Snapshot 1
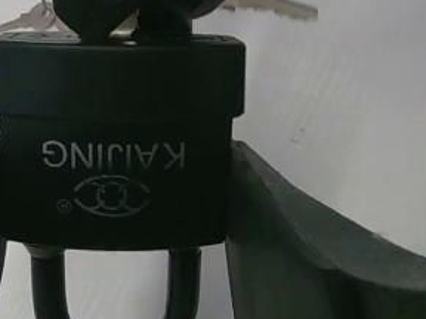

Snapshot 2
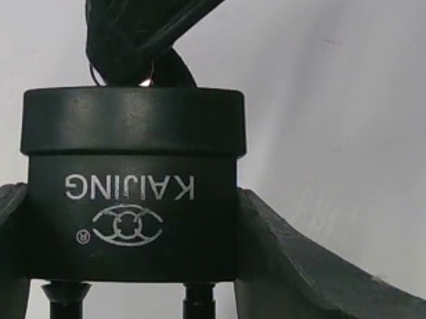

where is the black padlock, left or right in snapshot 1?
Left.
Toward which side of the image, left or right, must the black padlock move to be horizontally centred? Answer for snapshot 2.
Right.
